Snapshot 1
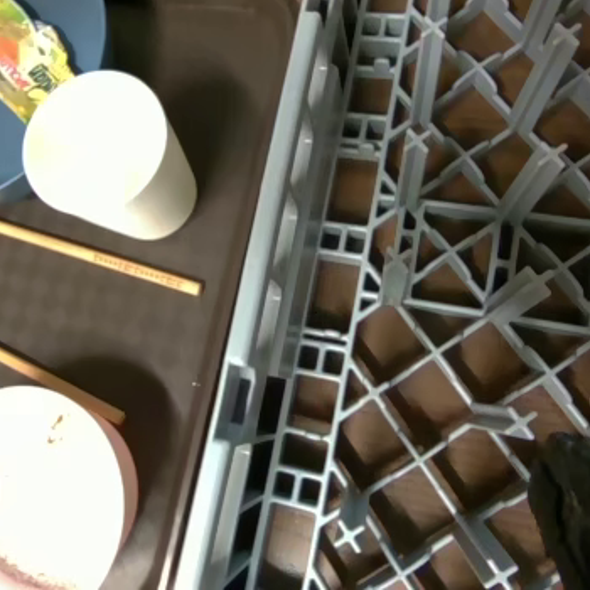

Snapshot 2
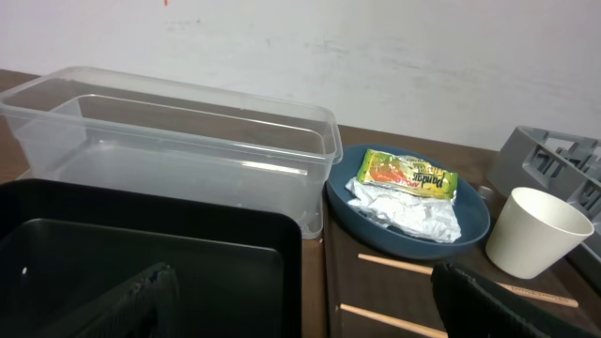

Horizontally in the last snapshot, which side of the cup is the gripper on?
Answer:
left
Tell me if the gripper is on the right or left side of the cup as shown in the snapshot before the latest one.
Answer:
right
